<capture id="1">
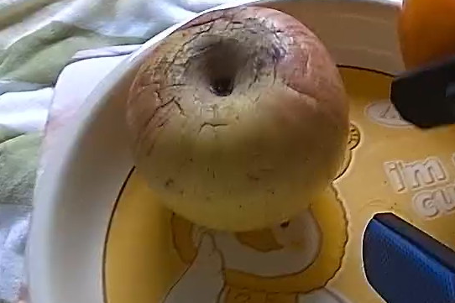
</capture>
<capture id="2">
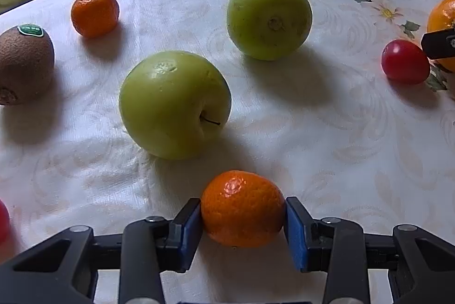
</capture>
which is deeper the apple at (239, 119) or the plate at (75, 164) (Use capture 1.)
the plate
